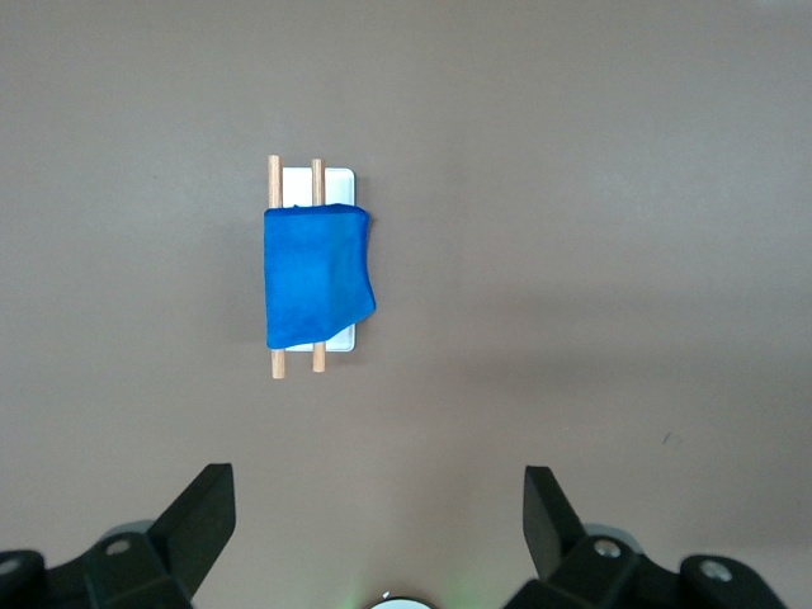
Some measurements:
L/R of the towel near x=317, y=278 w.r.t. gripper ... Left
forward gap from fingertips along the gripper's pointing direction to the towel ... 38.9 centimetres
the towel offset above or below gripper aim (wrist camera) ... 6.3 centimetres up
